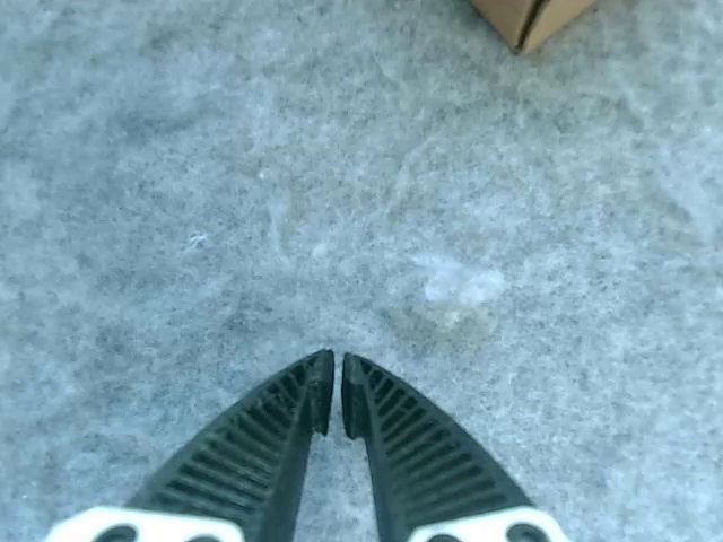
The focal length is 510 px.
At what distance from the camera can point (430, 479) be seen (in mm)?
86

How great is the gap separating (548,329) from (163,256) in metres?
0.109

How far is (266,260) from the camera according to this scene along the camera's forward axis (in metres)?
0.143

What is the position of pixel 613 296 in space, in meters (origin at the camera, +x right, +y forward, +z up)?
(0.064, 0.137, -0.007)

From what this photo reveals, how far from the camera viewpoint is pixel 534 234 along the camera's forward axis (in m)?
0.140

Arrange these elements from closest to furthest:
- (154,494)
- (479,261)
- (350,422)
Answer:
(154,494)
(350,422)
(479,261)

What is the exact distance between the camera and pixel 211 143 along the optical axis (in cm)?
15.0

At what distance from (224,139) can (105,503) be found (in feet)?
0.344

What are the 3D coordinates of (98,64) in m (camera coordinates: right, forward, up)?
(-0.084, 0.156, 0.063)

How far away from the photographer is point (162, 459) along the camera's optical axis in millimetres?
137

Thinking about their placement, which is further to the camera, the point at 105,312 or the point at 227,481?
the point at 105,312

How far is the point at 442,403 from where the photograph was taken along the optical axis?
135mm

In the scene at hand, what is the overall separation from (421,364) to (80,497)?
97mm

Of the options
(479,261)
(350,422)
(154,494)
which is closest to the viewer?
(154,494)

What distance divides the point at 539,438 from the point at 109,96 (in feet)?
0.516

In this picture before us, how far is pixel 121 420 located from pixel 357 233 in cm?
8.2

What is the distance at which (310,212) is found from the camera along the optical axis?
0.144 m

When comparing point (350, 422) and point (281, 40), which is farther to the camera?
point (281, 40)

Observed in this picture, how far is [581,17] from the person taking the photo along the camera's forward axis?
0.149 m

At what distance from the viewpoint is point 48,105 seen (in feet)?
0.507

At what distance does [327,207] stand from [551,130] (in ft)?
0.220

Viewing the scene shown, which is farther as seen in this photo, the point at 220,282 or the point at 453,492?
the point at 220,282

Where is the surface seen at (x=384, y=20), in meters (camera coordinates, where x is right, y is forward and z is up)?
(0.003, 0.152, 0.075)
